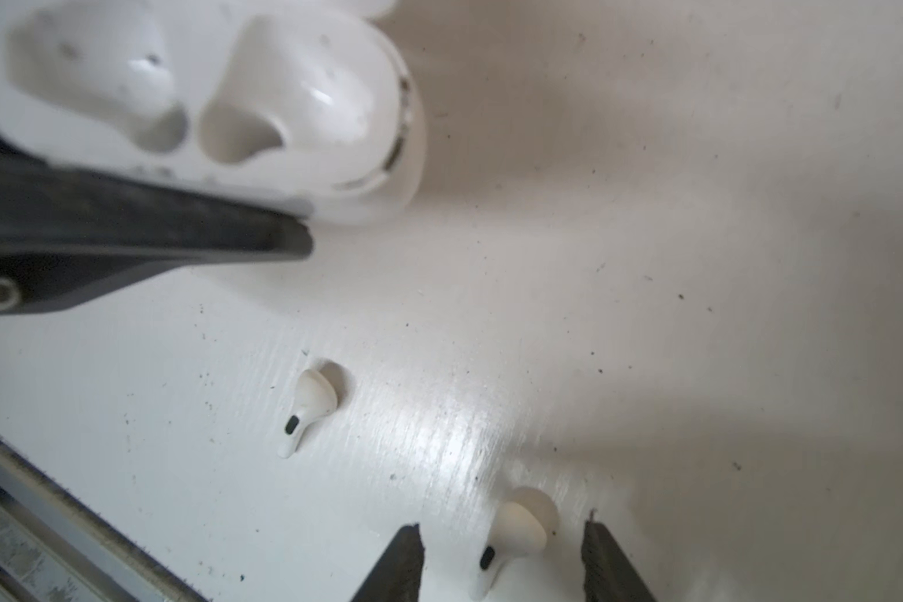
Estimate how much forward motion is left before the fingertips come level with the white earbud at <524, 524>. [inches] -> about 0.8 inches
